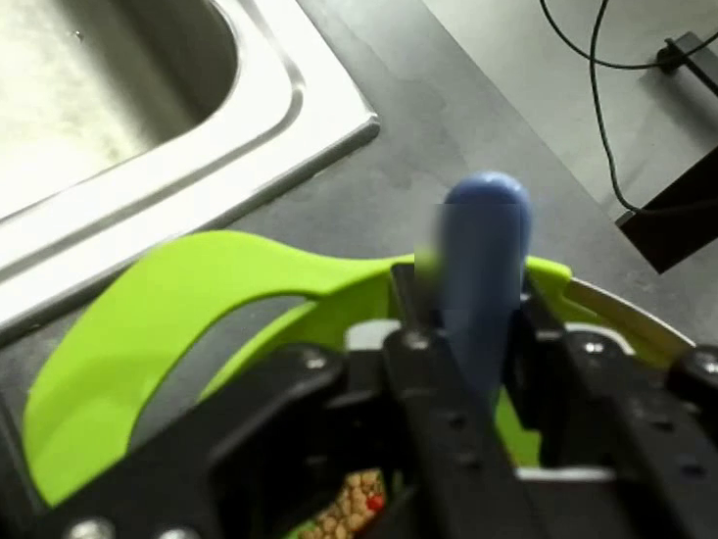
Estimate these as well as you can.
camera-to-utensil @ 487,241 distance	147 millimeters
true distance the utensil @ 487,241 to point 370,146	180 millimeters
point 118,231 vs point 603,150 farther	Point 603,150
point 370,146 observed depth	320 millimeters
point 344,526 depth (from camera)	231 millimeters
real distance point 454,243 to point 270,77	197 millimeters
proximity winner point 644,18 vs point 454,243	Point 454,243
